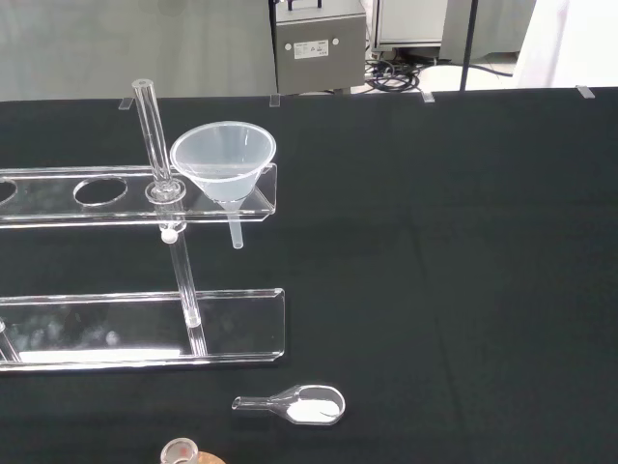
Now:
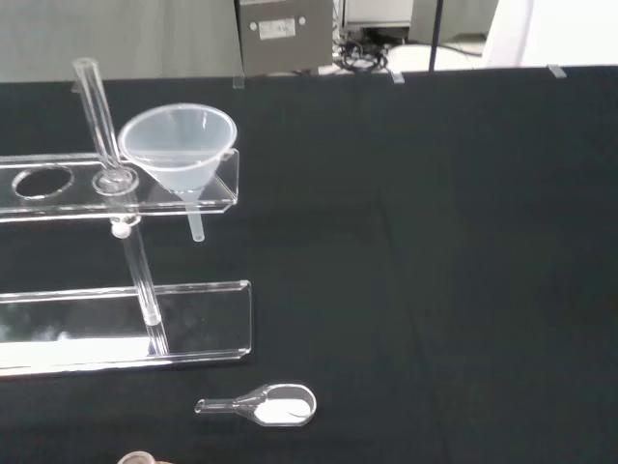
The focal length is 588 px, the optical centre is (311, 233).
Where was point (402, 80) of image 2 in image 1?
[432, 100]
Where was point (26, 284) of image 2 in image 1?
[77, 287]
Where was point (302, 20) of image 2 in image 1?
[336, 41]
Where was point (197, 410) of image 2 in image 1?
[234, 406]
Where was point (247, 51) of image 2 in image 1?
[282, 71]
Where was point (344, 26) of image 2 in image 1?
[376, 46]
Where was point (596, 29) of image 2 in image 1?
out of view
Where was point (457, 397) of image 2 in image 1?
[481, 403]
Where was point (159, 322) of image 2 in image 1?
[199, 324]
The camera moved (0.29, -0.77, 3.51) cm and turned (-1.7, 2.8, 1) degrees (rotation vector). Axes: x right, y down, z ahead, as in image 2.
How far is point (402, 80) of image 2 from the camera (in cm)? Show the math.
Match in image 1: (432, 100)
Lens distortion: small
Without the rotation = (432, 100) rotated by (1.7, -2.8, -1) degrees = (401, 81)
Shift in x = 401 - 402 = -1 px, too small to triangulate
Estimated depth ≈ 100.9 cm
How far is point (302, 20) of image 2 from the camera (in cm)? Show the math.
Match in image 1: (336, 41)
Lens distortion: small
Without the rotation = (336, 41) rotated by (1.7, -2.8, -1) degrees = (304, 21)
Shift in x = 304 - 302 = 2 px, too small to triangulate
Estimated depth ≈ 166.4 cm
